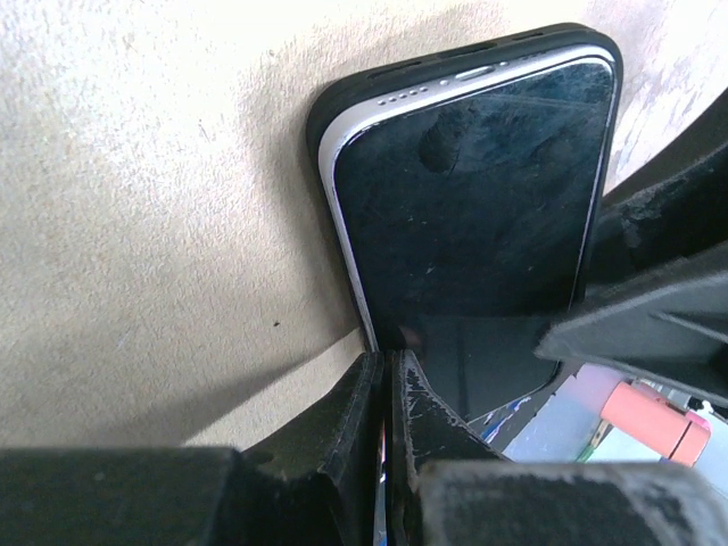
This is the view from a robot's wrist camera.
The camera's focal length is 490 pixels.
what depth is point (543, 38) at
(in metres) Round it. Use a full sentence.
Answer: From the lens, point (543, 38) is about 0.11 metres away.
Estimate depth: the dark-screened phone at (476, 193). (in metres) Round it. Use a full sentence.
Answer: Looking through the camera, the dark-screened phone at (476, 193) is about 0.12 metres away.
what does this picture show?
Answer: a close-up from a gripper camera of a phone with a dark screen lying on a light tan surface, with black gripper parts around the edges.
When you look at this photo, can you tell me which of the two, point (609, 259) or the black phone case at (317, 121), is positioned farther away from the camera that took it? Use a full sentence.
Answer: Between point (609, 259) and the black phone case at (317, 121), the more distant from the lens is point (609, 259).
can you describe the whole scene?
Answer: a smartphone with a dark, smudged screen and a black case or edge sits on a beige, slightly textured surface. black gripper parts reach in from the bottom and right. in the lower right corner there's some background clutter, including a pinkish-red cylindrical object.
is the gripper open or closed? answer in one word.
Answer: open
